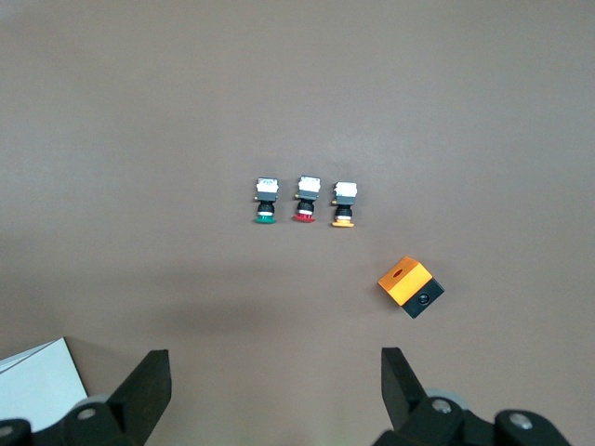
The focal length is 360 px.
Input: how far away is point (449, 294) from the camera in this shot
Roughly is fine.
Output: 67 cm.
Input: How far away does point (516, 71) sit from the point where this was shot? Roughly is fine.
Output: 64 cm.
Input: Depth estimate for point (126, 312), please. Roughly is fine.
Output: 66 cm.
